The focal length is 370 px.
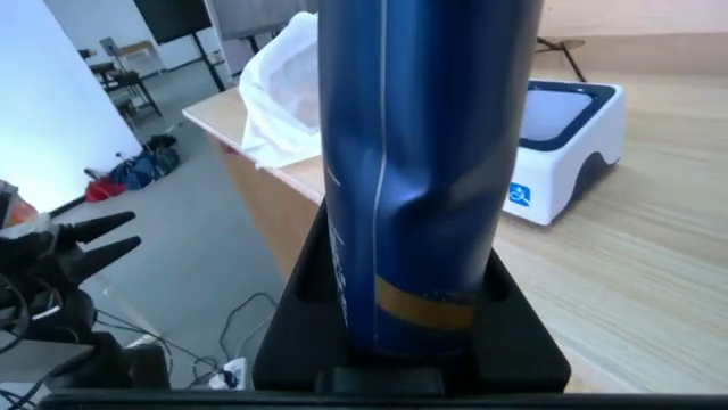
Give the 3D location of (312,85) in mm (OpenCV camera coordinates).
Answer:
(-86, -214, 667)

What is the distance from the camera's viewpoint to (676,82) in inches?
15.81

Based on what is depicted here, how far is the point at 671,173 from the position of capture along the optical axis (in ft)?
0.981

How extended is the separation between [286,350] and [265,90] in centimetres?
58.5

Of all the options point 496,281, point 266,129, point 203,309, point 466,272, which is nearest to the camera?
point 466,272

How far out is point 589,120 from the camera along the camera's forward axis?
0.273m

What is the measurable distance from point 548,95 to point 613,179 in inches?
3.60

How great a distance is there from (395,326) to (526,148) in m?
0.245

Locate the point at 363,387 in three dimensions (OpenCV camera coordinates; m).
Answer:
(0.001, 0.030, 0.062)

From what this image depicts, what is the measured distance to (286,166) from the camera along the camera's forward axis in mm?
502

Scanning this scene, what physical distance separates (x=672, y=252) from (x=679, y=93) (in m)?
0.240

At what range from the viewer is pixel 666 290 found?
22.7cm

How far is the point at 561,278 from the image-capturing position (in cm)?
25.7

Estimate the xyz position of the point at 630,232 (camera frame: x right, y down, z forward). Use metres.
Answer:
(0.197, 0.020, 0.267)

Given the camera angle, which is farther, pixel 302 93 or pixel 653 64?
pixel 302 93

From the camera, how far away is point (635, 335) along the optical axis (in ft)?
0.702

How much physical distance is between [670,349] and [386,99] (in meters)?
0.247

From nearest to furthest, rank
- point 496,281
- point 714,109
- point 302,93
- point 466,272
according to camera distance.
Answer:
point 466,272 < point 496,281 < point 714,109 < point 302,93

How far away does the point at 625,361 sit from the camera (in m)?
0.206

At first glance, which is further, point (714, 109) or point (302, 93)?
point (302, 93)

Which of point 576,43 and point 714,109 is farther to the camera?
point 576,43

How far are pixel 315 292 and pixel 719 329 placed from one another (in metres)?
0.244

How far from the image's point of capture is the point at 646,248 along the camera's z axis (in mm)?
253
